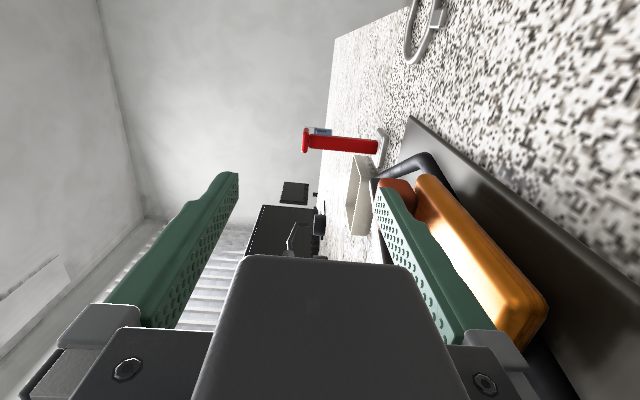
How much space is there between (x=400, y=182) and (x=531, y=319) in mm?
111

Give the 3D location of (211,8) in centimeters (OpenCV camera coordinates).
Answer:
(-112.8, -199.1, 297.0)

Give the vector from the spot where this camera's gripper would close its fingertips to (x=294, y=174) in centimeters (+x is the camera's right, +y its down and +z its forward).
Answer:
(-33.8, -34.0, 369.0)

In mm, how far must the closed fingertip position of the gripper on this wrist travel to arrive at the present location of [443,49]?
161

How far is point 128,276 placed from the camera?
83mm

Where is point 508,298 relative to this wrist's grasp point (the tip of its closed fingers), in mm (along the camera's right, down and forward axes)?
(69, 37, -74)

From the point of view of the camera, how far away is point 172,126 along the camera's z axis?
3.548m

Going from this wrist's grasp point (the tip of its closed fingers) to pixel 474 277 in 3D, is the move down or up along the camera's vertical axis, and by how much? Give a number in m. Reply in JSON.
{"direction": "down", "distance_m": 0.035}

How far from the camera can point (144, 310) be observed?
74mm

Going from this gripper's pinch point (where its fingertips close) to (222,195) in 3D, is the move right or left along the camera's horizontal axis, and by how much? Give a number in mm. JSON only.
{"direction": "left", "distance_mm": 39}

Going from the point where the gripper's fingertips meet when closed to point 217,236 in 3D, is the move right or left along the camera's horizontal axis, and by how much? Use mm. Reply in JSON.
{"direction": "left", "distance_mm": 39}

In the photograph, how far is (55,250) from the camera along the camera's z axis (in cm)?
271.9

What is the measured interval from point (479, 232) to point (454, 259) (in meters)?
0.016

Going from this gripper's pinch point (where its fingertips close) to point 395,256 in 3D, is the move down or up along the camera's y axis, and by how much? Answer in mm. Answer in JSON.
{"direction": "down", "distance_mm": 30}

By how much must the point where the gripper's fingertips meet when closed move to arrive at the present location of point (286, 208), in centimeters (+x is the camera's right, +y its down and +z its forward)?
(-20.1, 5.7, 160.0)

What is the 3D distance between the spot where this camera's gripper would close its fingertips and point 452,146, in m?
0.101

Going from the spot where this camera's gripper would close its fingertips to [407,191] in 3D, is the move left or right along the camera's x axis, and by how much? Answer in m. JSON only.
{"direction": "right", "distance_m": 0.061}

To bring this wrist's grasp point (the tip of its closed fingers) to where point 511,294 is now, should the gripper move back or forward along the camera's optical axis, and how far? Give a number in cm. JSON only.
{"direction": "back", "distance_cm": 7.4}

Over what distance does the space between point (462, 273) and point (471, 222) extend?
2.4 cm

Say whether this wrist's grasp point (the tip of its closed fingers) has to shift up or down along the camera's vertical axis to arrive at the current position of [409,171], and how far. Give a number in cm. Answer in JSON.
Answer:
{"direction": "up", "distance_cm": 2.1}
